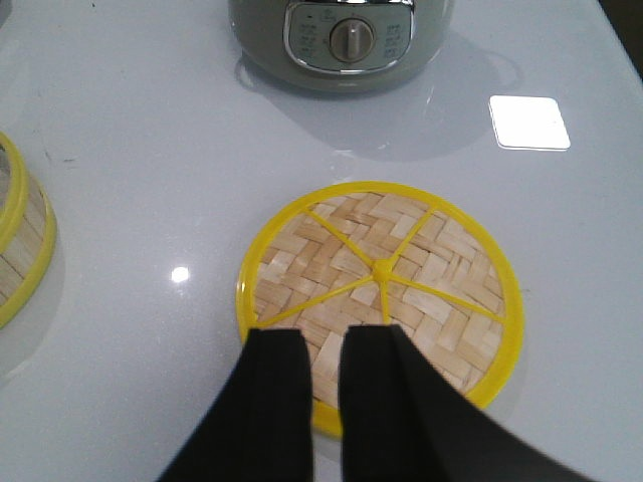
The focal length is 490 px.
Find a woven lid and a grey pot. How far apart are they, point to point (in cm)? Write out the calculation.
Woven lid: pixel (392, 260), depth ~ 37.7 cm
Grey pot: pixel (342, 40), depth ~ 46.0 cm
Difference in the image plane ~ 20.2 cm
Depth difference = 46.0 - 37.7 = 8.3 cm
Straight-line distance = sqrt(difference in the image plane**2 + depth difference**2) = sqrt(20.2**2 + 8.3**2) = 21.8 cm
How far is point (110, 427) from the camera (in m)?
0.340
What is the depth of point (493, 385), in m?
0.348
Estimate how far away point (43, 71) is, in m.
0.555
